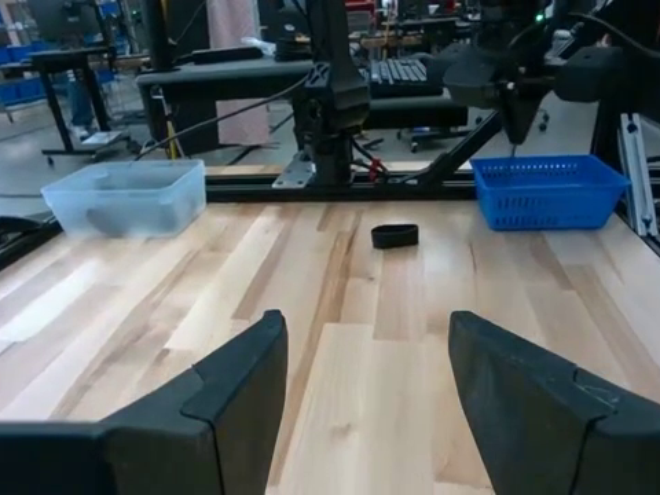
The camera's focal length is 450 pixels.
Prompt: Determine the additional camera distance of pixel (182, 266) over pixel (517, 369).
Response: 42.1 centimeters.

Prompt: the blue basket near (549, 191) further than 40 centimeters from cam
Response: Yep.

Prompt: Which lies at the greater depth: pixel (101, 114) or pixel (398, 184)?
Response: Pixel (101, 114).

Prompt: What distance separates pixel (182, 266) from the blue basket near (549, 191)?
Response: 40.9 centimeters.

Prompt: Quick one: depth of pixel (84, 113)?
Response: 407.9 centimeters.

